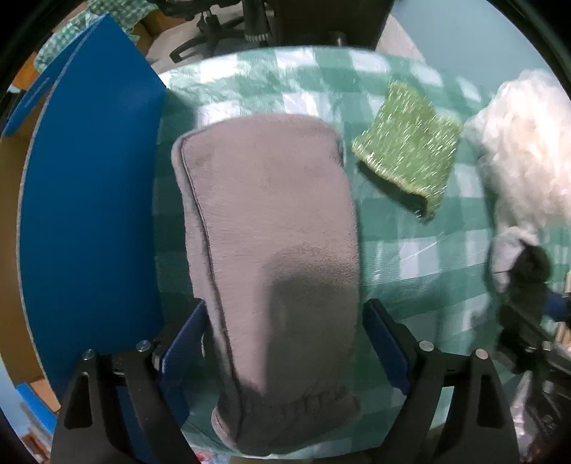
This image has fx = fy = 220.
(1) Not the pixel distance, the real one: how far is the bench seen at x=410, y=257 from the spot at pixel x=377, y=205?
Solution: Best guess: 4.7 centimetres.
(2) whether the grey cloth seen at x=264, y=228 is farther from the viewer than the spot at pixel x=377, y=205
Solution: no
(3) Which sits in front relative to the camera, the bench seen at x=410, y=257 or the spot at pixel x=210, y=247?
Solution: The closer one is the spot at pixel x=210, y=247.
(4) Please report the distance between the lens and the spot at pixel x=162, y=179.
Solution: It's 15.2 centimetres away.
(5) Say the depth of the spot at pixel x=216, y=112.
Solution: Somewhere near 15.2 centimetres.
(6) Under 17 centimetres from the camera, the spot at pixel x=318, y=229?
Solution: yes
